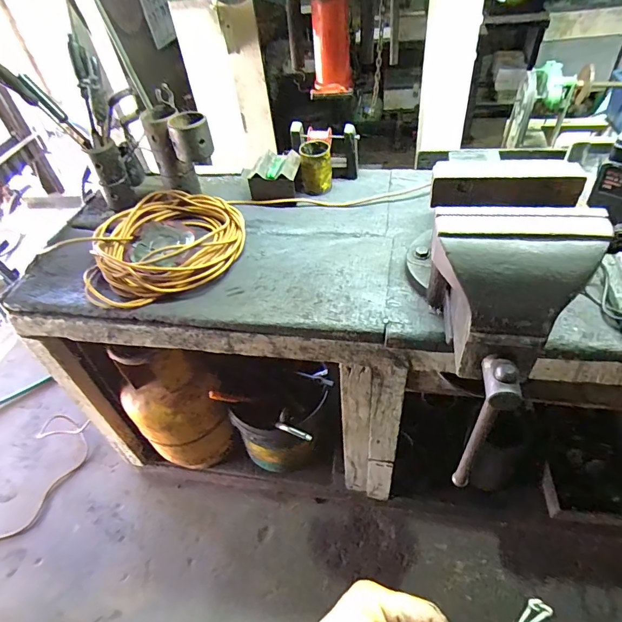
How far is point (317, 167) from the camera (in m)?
1.036
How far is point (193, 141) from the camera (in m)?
0.934
